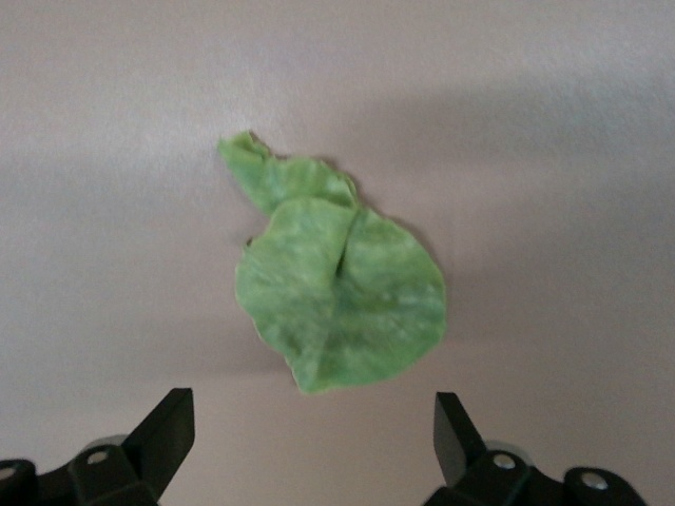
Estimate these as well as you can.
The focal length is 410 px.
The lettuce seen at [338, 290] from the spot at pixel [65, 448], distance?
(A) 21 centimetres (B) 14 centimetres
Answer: A
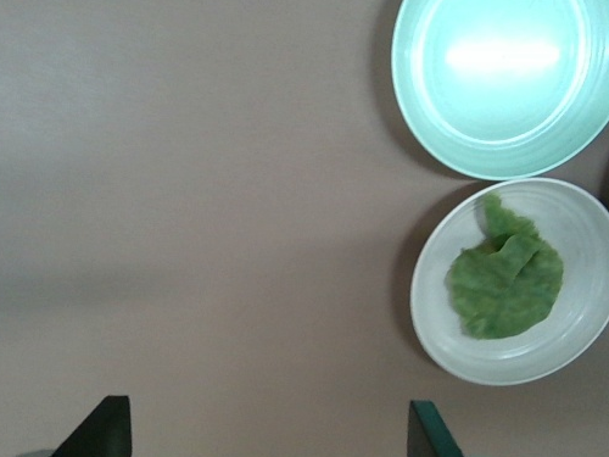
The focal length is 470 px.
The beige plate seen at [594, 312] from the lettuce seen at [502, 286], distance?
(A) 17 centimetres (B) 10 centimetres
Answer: B
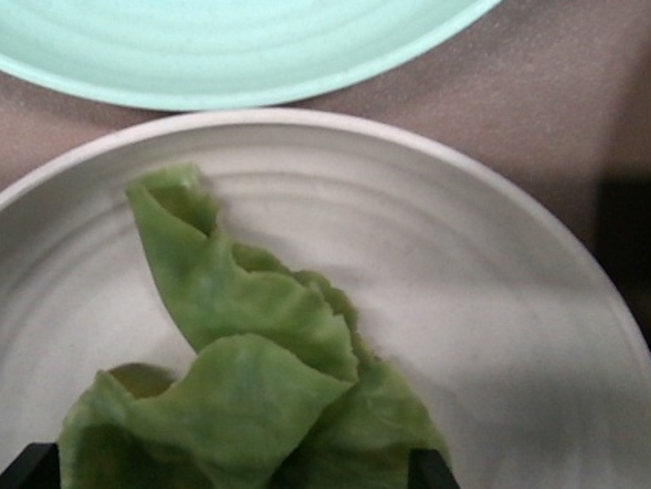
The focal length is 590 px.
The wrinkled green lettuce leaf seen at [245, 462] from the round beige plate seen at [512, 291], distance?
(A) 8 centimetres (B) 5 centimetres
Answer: A
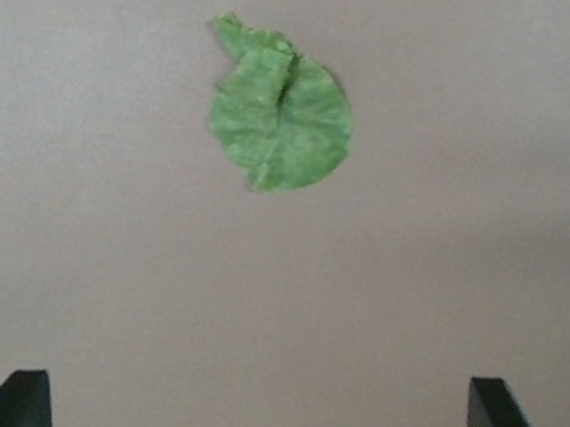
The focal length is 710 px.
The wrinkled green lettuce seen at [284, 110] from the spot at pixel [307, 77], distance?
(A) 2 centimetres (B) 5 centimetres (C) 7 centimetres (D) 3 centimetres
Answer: D
